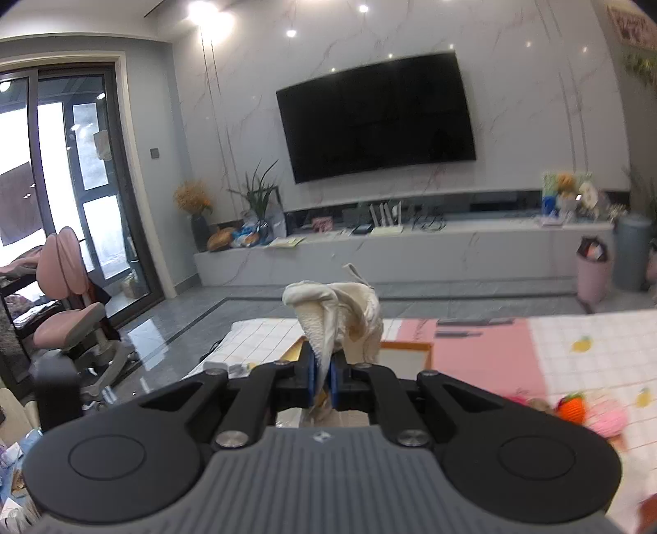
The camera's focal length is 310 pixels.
From the lens, the surface at (239, 269) is about 2.31m away.
As far as I can tell, the surface at (391, 223) is 1.92m from the camera.
The surface at (103, 225) and the surface at (350, 230) are 2.69m apart.
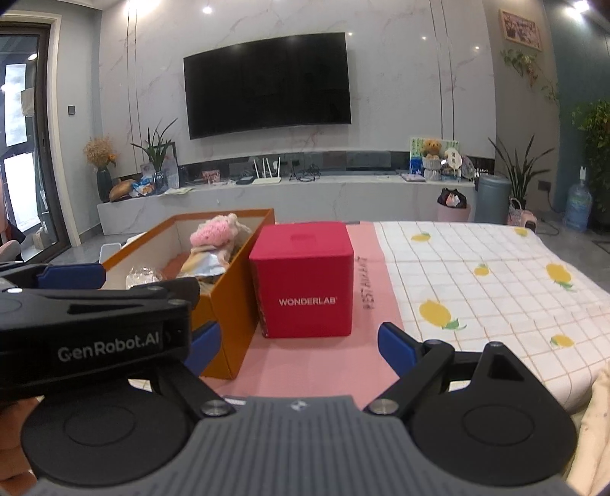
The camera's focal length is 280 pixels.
From the lens, the surface at (247, 12) is about 1.51m away.
As far as I can tell, the surface at (95, 251) is 1.82m from the camera.
The surface at (158, 60) and the surface at (247, 12) are 0.81m apart.
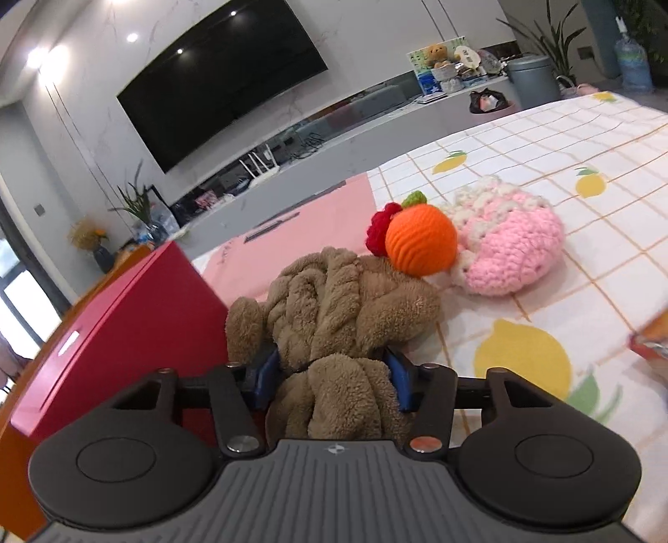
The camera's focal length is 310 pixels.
From the lens, the surface at (478, 295) is about 0.16m away.
As far as I can tell, the surface at (222, 49) is 1.28m from the camera.
The surface at (222, 49) and the surface at (263, 210) are 0.98m apart.
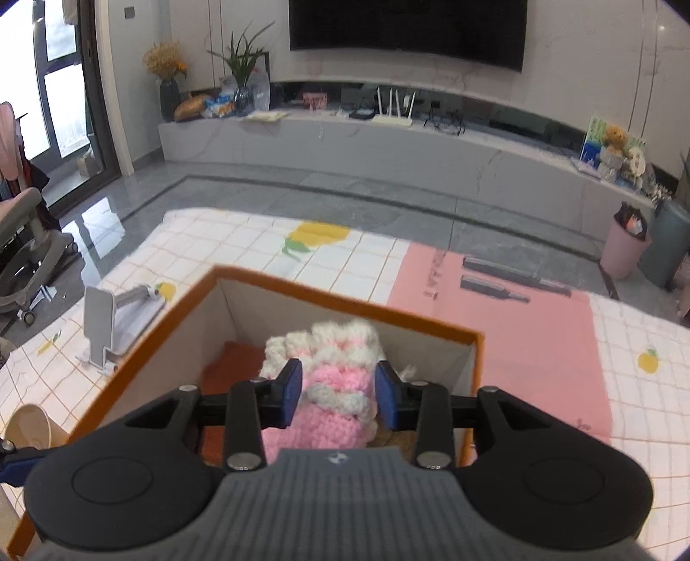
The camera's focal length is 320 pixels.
From the lens, the surface at (172, 56) is about 1.49m away.
As far as I can tell, the surface at (450, 36) is 1.08m from the camera.
The surface at (396, 175) and the surface at (172, 56) are 1.69m apart.
